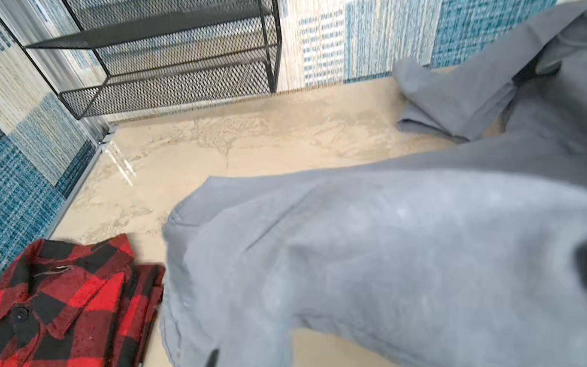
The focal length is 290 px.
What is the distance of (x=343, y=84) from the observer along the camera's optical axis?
0.54 m

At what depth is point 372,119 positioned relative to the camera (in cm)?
44.1

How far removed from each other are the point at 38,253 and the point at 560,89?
60.1 cm

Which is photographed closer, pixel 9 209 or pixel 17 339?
pixel 17 339

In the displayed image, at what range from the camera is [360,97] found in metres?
0.48

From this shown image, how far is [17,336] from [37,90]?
0.41 metres

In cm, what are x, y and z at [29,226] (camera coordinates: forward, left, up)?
(40.1, 44.1, -6.7)

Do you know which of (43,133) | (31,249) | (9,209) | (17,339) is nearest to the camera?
(17,339)

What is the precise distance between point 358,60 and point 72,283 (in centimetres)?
50.7

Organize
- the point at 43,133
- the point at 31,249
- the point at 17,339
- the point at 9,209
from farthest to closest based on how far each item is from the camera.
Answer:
the point at 43,133
the point at 9,209
the point at 31,249
the point at 17,339

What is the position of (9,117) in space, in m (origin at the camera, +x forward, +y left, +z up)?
(0.386, 0.456, 0.102)

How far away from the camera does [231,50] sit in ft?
1.53

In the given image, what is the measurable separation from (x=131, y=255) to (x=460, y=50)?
0.56m

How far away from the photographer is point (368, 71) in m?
0.53

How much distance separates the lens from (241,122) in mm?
483

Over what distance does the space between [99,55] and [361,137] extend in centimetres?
45.9

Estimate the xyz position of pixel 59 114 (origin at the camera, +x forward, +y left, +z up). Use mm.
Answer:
(485, 451, 126)

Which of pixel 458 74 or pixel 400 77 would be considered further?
pixel 400 77

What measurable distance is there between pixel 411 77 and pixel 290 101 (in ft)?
0.57

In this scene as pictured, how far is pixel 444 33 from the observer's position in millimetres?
501

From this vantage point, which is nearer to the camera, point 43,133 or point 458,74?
point 458,74

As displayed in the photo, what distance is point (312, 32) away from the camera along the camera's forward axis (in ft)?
1.59

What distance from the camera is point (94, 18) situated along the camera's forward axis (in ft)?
1.40
